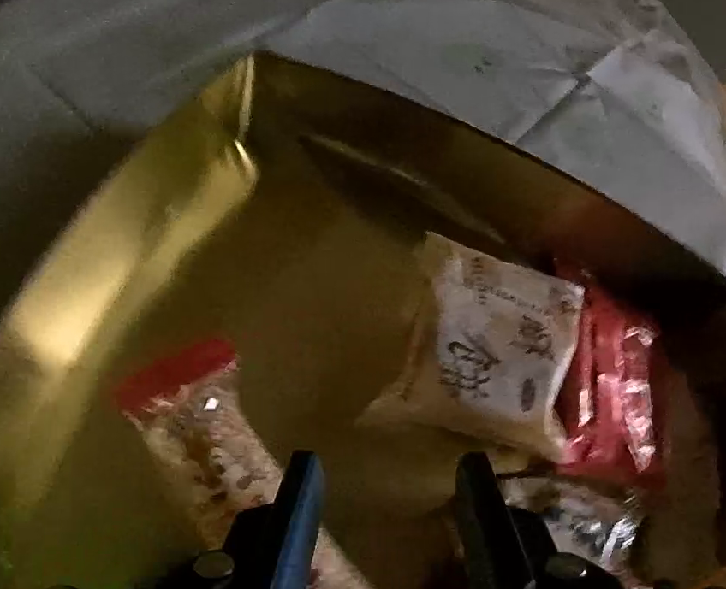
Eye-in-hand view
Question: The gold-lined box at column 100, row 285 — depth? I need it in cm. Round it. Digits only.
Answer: 18

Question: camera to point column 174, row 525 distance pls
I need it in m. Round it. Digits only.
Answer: 0.15

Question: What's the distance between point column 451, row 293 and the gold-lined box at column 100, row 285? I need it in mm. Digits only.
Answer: 130

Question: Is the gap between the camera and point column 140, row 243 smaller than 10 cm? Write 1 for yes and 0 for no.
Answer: 0

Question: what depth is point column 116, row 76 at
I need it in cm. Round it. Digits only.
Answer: 25

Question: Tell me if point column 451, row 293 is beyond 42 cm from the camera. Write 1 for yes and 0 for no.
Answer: 0

